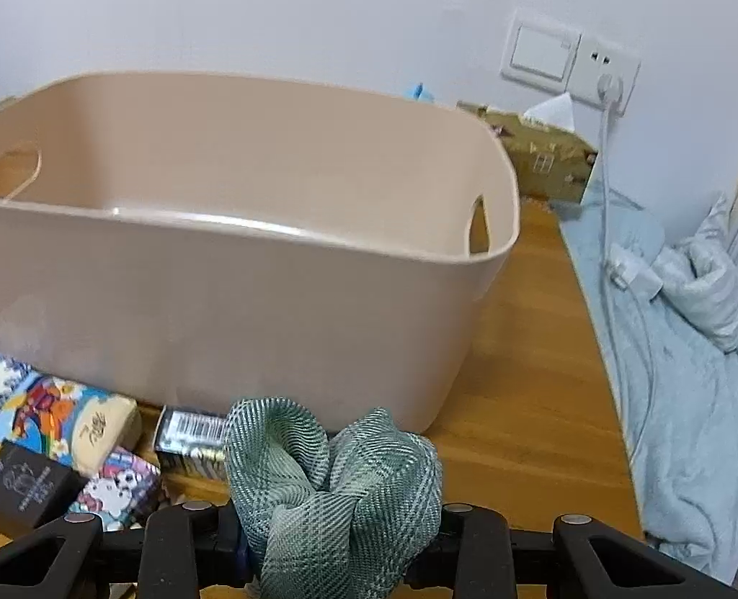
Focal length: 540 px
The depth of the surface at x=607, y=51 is 58.9 cm.
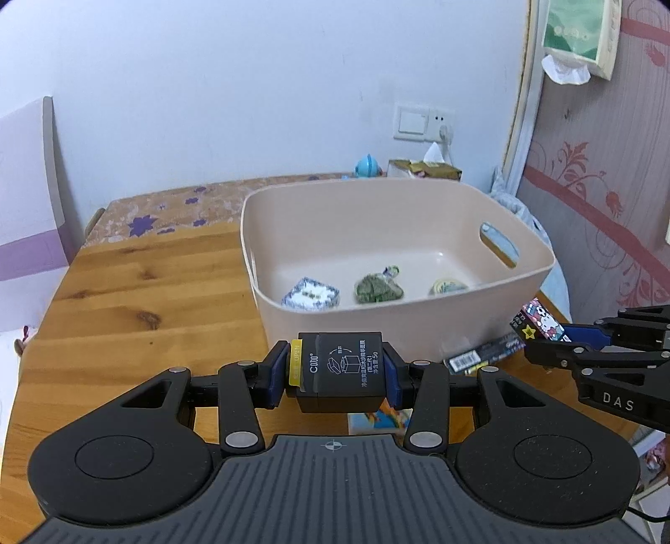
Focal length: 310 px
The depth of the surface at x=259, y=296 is 19.7 cm.
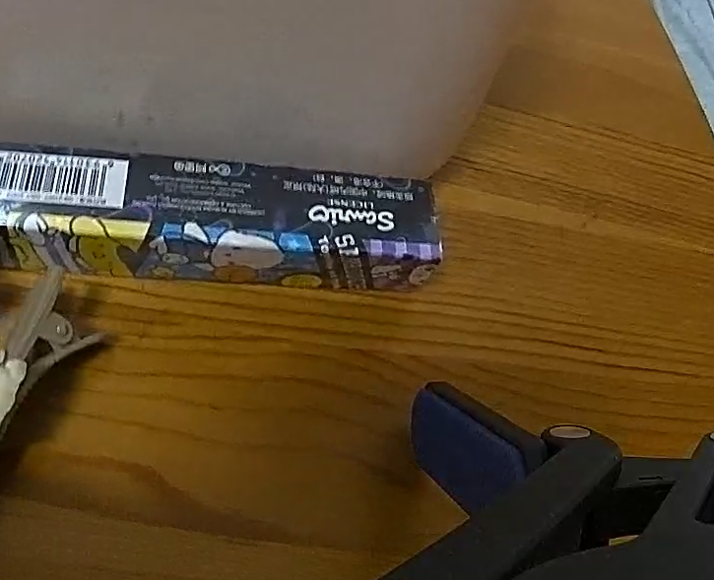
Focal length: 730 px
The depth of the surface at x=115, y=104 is 15.3 cm.
